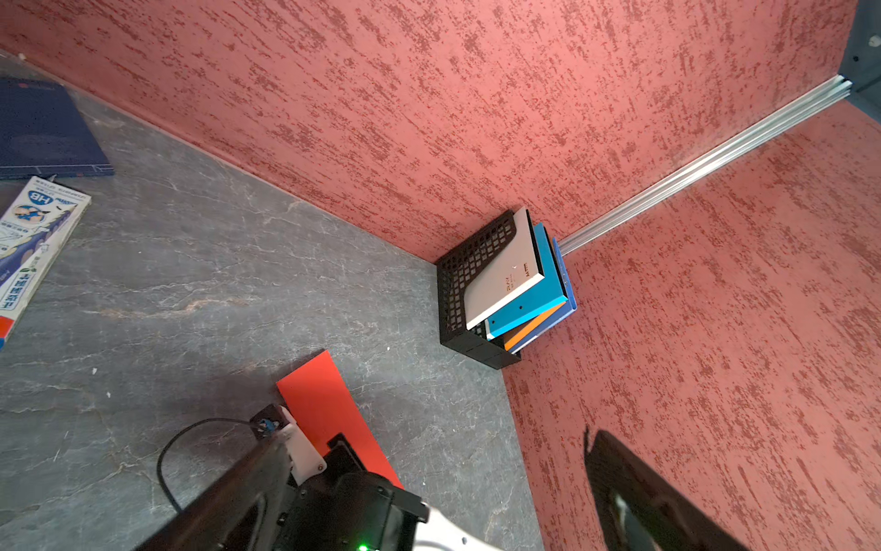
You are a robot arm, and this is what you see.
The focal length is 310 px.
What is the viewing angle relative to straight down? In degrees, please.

roughly 58°

